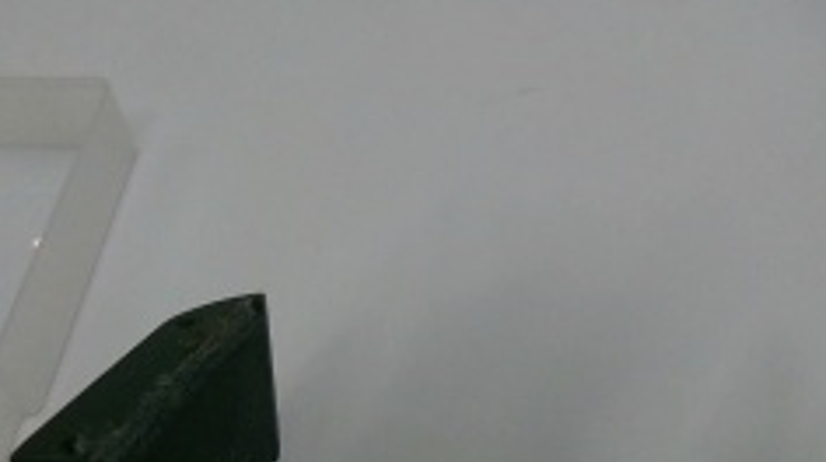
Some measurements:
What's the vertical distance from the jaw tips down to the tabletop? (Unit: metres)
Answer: 0.041 m
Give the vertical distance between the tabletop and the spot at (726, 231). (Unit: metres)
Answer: 0.000 m
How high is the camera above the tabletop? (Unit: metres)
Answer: 0.137 m
